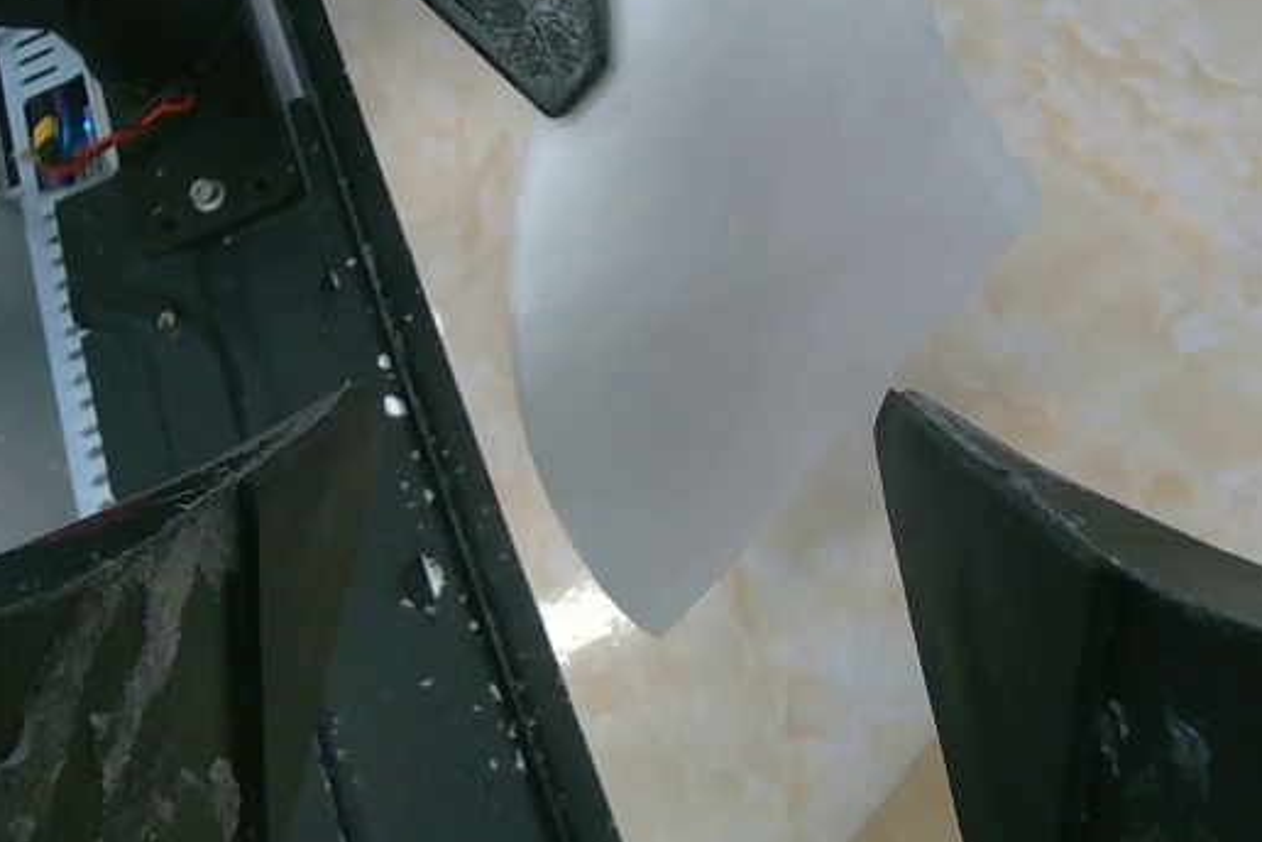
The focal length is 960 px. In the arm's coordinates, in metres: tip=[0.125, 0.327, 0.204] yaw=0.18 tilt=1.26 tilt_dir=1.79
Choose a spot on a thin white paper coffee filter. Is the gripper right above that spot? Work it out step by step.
Thin white paper coffee filter: pixel (778, 194)
Spot straight below the gripper: (636, 430)
Offset right in the image ≈ 0.025 m
Offset up in the image ≈ 0.035 m
Image right, in the arm's axes = (cos(yaw), sin(yaw)) = (cos(0.18), sin(0.18)) = (0.984, 0.179)
Image up, in the arm's axes = (-sin(yaw), cos(yaw)) = (-0.179, 0.984)
Move = offset right × image right + offset up × image up = 0.025 × (0.984, 0.179) + 0.035 × (-0.179, 0.984) = (0.018, 0.039) m
Goal = tip + move = (0.125, 0.327) + (0.018, 0.039) = (0.143, 0.366) m
Length of the move = √(0.018² + 0.039²) = 0.043 m
Lined up (within 0.02 m)? 0.043 ≥ 0.02, so no
